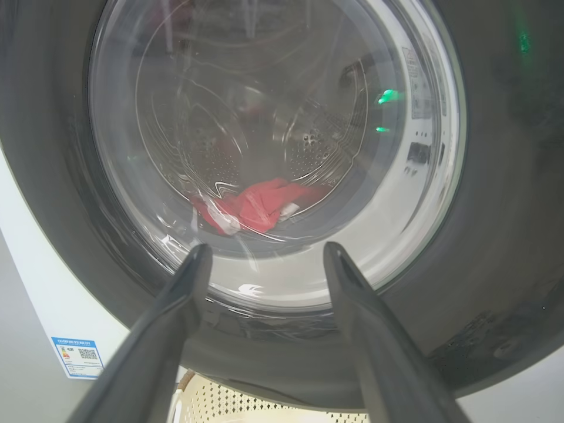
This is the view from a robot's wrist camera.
If I'm looking through this camera, how far away is pixel (54, 371)? roughly 50.1 cm
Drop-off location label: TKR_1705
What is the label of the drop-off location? TKR_1705
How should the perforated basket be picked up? Grip it firmly by its rim and lift it level so nothing spills out.
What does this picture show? A gripper's two fingers reach toward the round glass door of a front-loading washing machine with red and white fabric inside, and a cream perforated basket sits below.
Can you tell if pixel (39, 355) is closer to the camera than the white washing machine at pixel (62, 294)? Answer yes or no. no
